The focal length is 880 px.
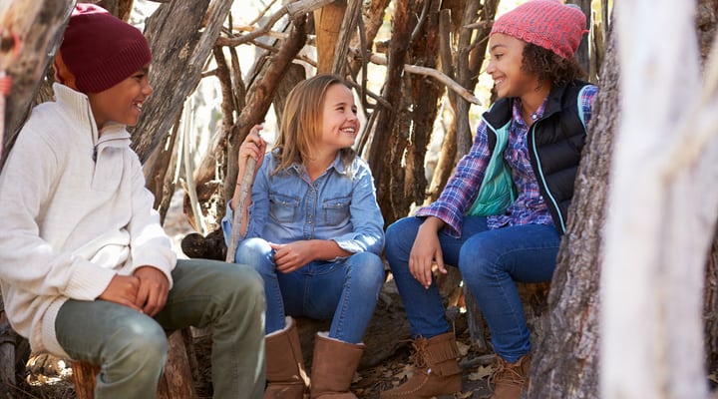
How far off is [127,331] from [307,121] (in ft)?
4.84

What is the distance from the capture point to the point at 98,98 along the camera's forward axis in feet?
9.07

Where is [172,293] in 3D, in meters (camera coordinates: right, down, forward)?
(-0.57, 0.29, 2.72)

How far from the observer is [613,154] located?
2.25 m

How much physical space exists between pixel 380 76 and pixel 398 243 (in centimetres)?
639

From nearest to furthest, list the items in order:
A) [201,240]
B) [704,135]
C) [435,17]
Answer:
[704,135], [201,240], [435,17]

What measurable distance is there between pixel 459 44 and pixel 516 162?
47.0 inches

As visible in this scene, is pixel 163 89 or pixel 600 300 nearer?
pixel 600 300

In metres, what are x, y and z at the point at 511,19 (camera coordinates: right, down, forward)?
(0.57, -0.68, 3.32)

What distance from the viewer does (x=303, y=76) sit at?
4973mm

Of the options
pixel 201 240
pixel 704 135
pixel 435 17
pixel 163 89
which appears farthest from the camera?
pixel 435 17

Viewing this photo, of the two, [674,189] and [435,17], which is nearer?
[674,189]

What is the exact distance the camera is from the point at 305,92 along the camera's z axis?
3604mm

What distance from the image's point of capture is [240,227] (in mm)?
3395

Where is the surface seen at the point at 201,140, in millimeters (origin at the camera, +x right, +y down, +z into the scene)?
(-1348, -509, 7590)

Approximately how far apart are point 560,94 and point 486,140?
0.37 m

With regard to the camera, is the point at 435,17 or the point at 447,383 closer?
the point at 447,383

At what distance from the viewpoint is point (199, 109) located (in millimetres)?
8047

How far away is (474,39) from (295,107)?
2180 mm

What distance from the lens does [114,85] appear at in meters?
2.75

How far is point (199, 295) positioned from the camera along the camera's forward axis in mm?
2699

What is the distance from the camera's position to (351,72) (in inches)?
188

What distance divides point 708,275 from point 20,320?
6.42 ft
